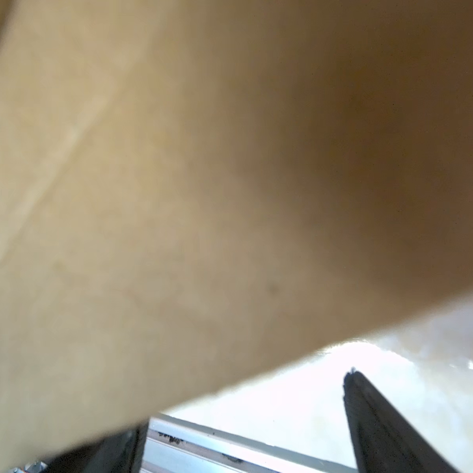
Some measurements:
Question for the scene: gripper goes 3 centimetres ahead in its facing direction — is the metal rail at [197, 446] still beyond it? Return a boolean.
true

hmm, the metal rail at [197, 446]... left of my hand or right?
left

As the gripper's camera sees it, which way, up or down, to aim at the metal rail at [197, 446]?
down

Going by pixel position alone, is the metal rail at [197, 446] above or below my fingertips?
below

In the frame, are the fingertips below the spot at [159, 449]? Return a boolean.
false

